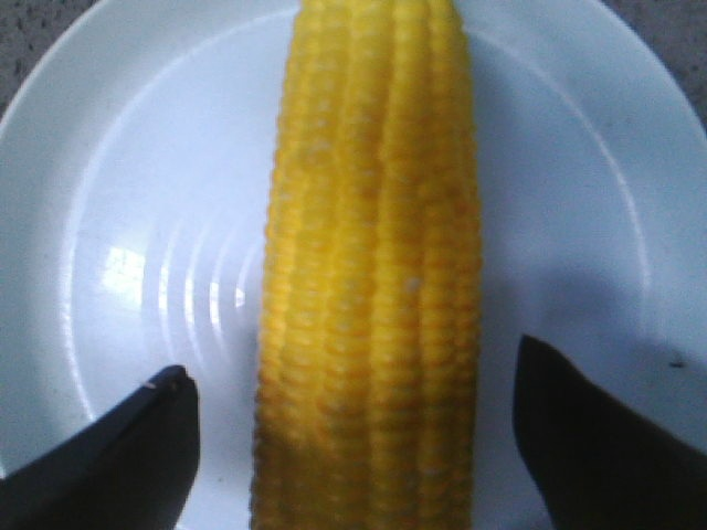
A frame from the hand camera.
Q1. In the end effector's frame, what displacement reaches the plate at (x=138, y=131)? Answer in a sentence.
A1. The plate is 0.056 m left, 0.051 m up and 0.041 m forward.

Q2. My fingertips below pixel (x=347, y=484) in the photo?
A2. No.

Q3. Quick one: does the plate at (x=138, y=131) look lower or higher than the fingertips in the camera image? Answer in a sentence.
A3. The plate at (x=138, y=131) is higher in the camera image.

